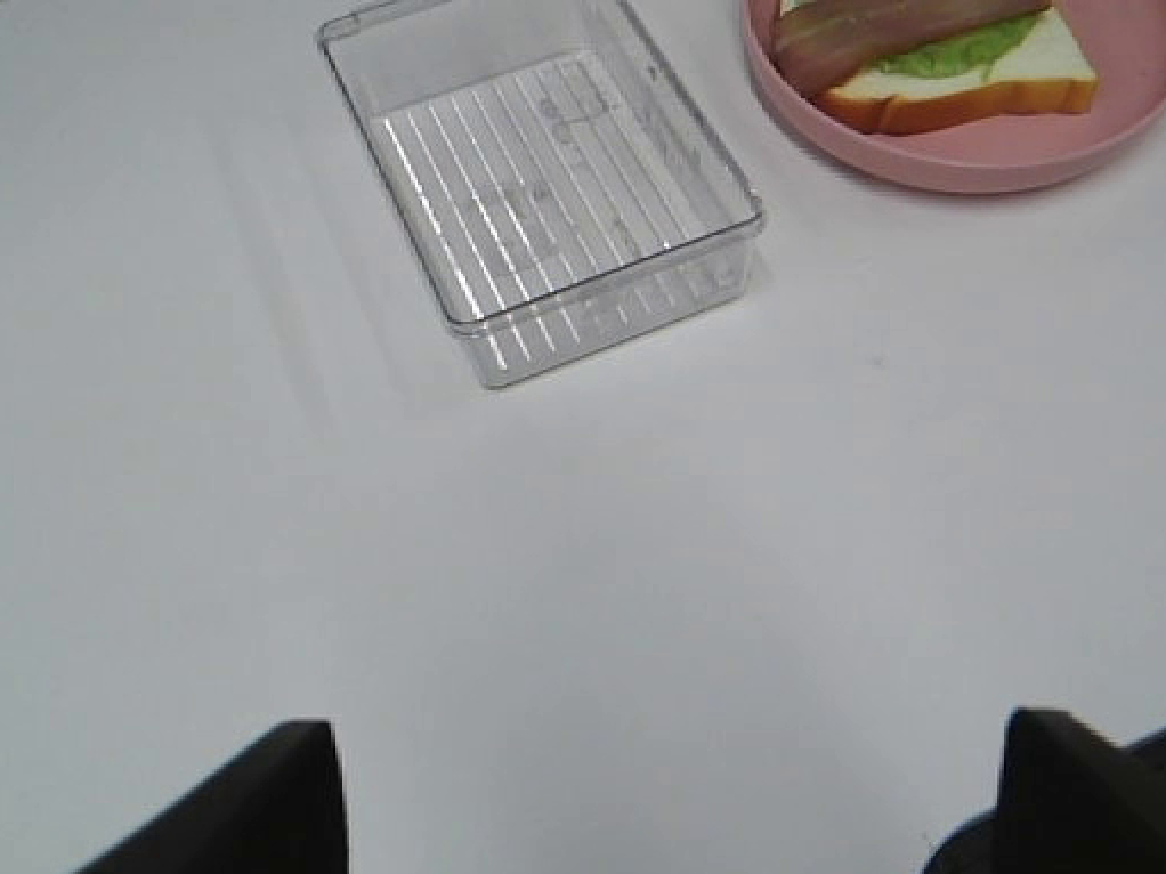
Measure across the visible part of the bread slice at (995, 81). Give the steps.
Physical span: about 10.8 cm
Opposite edges: (852, 127), (1083, 54)
Span in pixels = sqrt((1083 - 852)^2 + (127 - 54)^2) = 242 px
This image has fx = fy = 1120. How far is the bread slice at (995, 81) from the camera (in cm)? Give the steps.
Distance = focal length * physical span / span in pixels = 1120 * 10.8 / 242 = 50.0 cm
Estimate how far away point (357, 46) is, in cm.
51.1
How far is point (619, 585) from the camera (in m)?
0.418
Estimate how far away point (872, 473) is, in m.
0.439
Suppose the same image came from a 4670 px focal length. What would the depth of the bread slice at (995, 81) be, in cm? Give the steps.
Distance = focal length * physical span / span in pixels = 4670 * 10.8 / 242 = 208.4 cm
